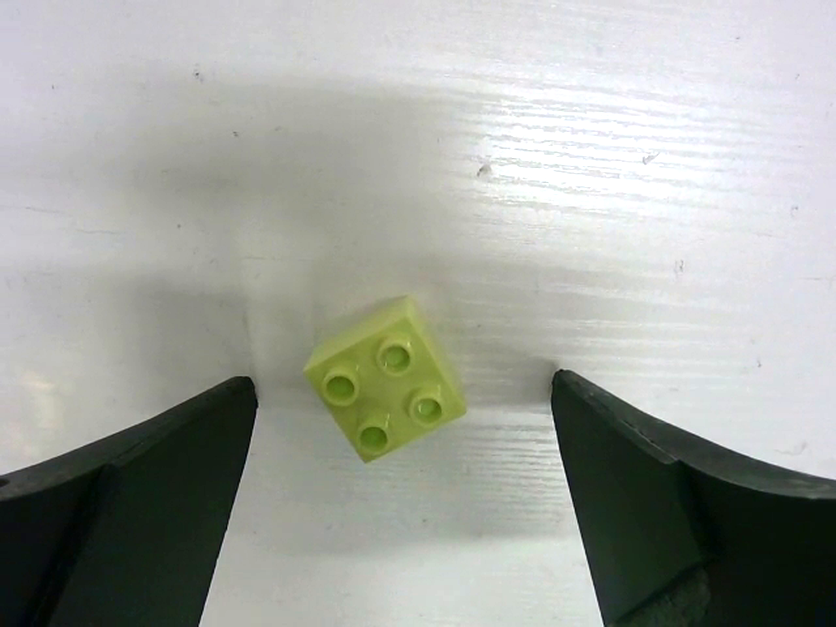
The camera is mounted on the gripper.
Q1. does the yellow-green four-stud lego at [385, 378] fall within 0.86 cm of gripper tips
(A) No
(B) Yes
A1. A

